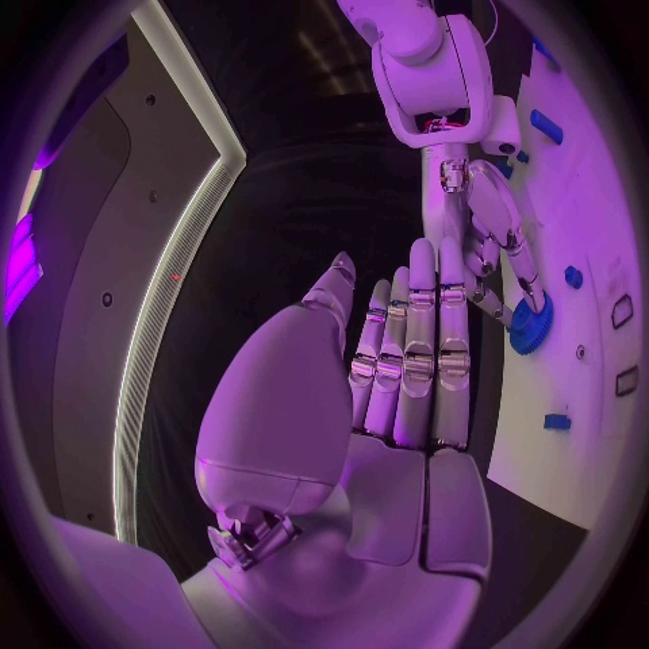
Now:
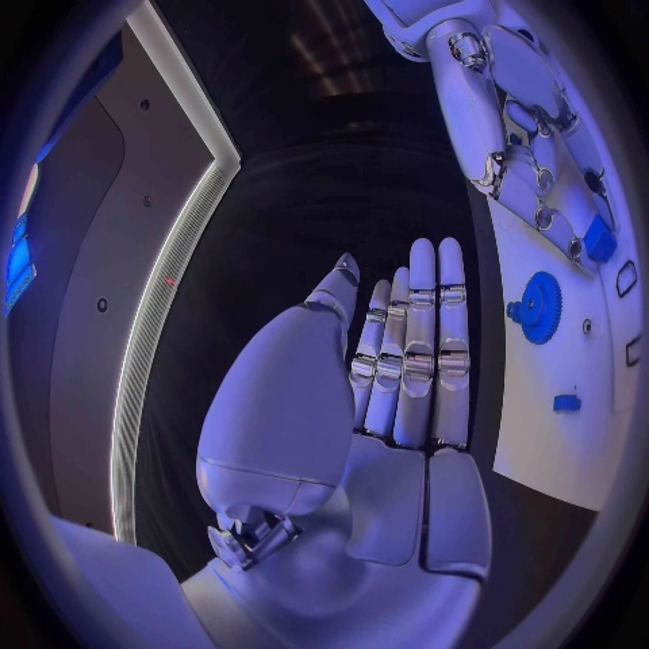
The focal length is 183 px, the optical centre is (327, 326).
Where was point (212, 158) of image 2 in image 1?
[218, 155]
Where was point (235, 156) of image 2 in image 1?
[241, 152]
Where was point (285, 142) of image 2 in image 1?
[291, 140]
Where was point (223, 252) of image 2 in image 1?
[228, 249]
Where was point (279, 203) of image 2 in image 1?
[284, 202]
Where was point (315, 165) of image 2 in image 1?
[321, 165]
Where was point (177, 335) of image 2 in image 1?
[181, 331]
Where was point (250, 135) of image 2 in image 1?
[256, 132]
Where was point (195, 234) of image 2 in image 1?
[200, 230]
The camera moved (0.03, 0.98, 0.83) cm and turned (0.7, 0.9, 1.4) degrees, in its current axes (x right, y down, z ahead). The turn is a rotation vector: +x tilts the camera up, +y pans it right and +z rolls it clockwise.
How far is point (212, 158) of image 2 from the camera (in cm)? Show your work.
Match in image 1: (218, 155)
Lens distortion: too large to triangulate
Depth by eye ≈ 109.2 cm
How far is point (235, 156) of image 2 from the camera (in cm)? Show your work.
Match in image 1: (241, 152)
Lens distortion: too large to triangulate
Depth by eye ≈ 119.9 cm
